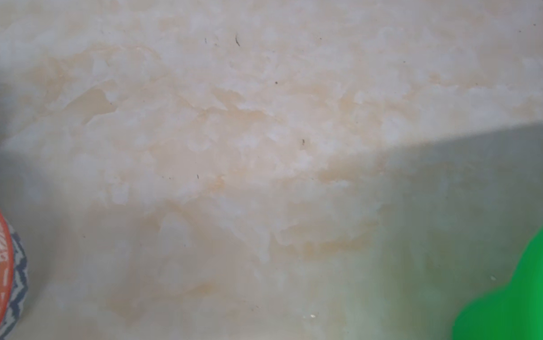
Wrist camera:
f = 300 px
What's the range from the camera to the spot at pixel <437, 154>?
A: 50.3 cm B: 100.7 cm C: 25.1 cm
C
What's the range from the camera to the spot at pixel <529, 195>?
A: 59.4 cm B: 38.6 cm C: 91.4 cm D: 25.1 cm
D
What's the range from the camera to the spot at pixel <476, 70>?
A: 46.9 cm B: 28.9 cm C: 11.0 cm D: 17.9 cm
B
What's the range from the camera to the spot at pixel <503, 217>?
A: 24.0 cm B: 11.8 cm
A
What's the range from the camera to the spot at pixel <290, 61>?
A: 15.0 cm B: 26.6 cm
B
